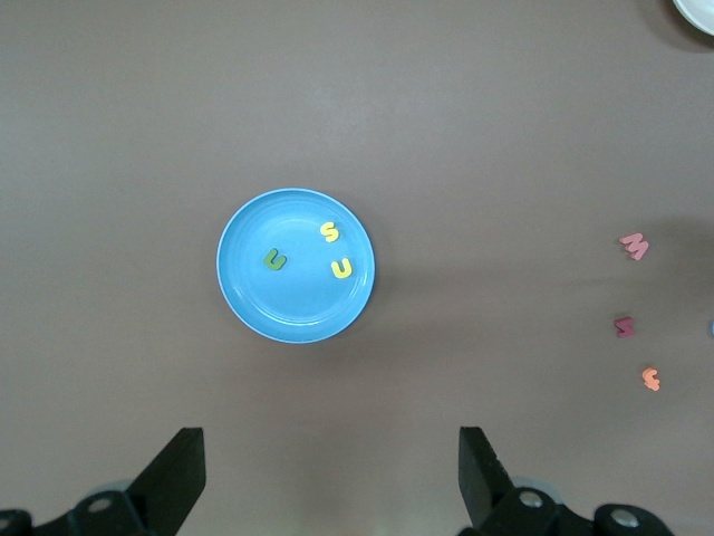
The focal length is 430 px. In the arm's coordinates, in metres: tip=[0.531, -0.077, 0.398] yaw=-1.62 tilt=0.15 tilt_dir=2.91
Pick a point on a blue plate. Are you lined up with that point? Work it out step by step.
Blue plate: at (296, 256)
Where the gripper would land: (360, 251)
Offset right in the picture ~ -0.083 m
Offset up in the picture ~ -0.006 m
Picture right, in the arm's axes = (cos(yaw), sin(yaw)) = (cos(-1.62), sin(-1.62)) = (-0.049, -0.999)
Picture up, in the arm's axes = (-sin(yaw), cos(yaw)) = (0.999, -0.049)
Move = offset right * picture right + offset up * picture up = -0.083 * (-0.049, -0.999) + (-0.006) * (0.999, -0.049) = (-0.002, 0.083) m
New position = tip + move = (0.531, -0.077) + (-0.002, 0.083) = (0.529, 0.006) m
Length of the move = sqrt((-0.002)**2 + 0.083**2) = 0.083 m
Lined up (within 0.02 m)? 0.083 >= 0.02, so no
